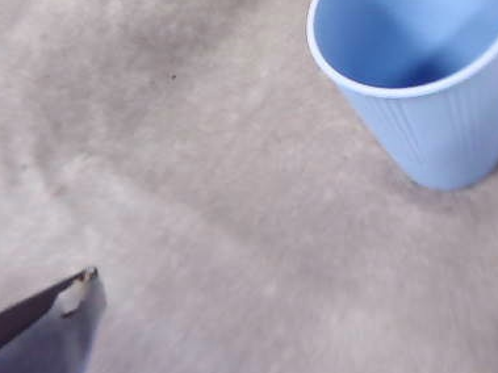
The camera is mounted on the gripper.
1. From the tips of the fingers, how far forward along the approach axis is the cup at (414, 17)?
The cup at (414, 17): 170 mm.
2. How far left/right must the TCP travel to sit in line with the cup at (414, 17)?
48 mm to the right or so.
